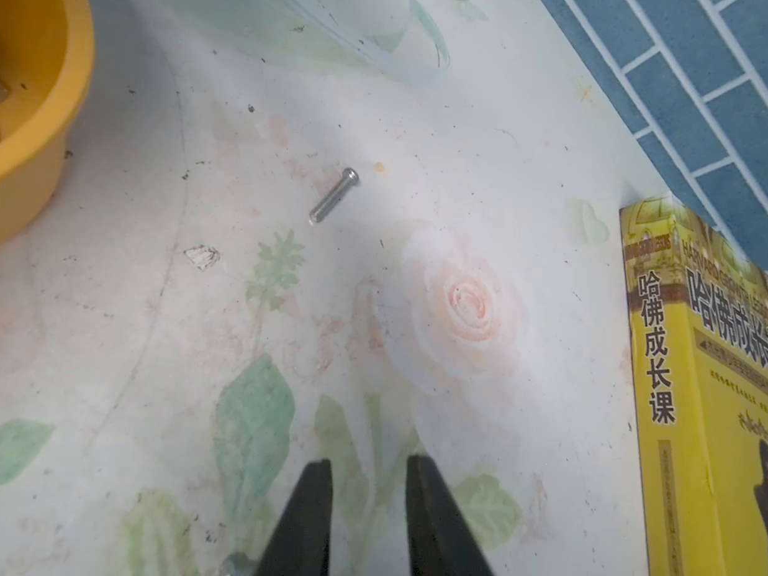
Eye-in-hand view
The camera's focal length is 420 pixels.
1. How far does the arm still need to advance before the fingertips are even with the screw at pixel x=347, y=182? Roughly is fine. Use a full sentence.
For the fingertips to be even with the screw at pixel x=347, y=182, the arm must advance 15 centimetres.
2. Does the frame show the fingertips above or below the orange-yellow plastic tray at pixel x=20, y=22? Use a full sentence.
The fingertips appear below the orange-yellow plastic tray at pixel x=20, y=22 in the frame.
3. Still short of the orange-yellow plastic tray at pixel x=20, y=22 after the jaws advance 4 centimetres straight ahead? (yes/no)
Yes.
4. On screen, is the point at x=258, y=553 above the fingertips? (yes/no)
No.
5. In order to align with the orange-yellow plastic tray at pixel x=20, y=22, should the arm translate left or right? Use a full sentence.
To center on the orange-yellow plastic tray at pixel x=20, y=22, the arm must translate left.
